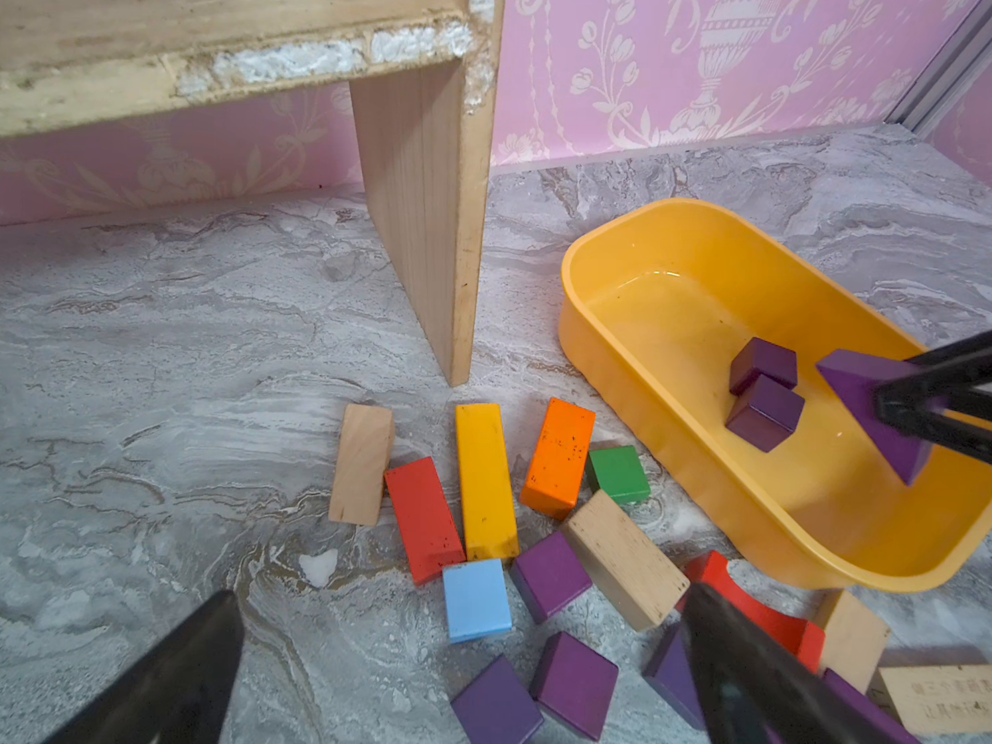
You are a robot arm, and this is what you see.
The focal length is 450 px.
The physical width of the light-blue cube at pixel (x=479, y=616) comes out to 3.0 centimeters.
